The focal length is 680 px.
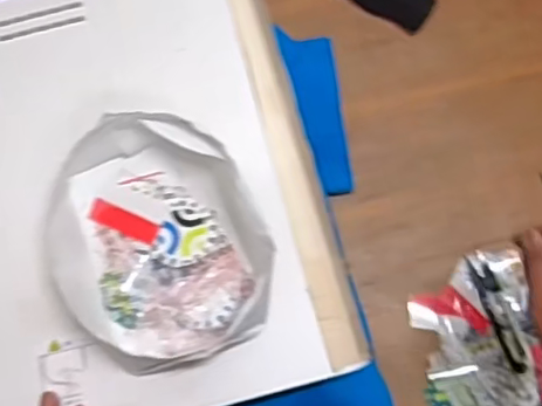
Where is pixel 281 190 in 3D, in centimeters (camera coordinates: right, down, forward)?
(0.8, -1.1, 57.6)

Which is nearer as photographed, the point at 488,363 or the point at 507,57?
the point at 488,363

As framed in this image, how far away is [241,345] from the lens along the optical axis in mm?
551

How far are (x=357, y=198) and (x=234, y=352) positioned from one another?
264mm

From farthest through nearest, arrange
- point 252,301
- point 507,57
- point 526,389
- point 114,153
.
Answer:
point 507,57 → point 526,389 → point 114,153 → point 252,301

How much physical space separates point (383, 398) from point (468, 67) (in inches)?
15.01

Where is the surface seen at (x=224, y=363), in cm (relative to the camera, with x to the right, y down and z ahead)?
(-3.8, 12.7, 54.8)

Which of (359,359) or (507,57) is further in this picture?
(507,57)

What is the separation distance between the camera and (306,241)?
566 mm

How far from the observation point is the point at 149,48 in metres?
0.605

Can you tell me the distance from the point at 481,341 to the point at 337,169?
227 millimetres

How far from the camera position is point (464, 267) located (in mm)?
731

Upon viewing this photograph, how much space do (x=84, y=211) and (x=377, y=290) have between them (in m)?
0.322

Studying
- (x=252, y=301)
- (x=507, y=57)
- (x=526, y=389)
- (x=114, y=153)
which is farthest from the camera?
(x=507, y=57)

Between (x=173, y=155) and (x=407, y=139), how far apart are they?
0.294 meters

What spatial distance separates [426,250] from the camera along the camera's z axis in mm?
734

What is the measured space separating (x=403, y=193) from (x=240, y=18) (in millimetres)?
269

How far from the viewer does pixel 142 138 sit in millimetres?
567

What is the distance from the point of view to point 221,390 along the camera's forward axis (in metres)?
0.547

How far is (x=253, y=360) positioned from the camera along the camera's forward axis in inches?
21.62

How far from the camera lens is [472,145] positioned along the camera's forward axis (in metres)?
0.752

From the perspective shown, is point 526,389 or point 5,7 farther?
point 526,389

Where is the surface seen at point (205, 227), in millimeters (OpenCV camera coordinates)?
(-54, 20, 553)
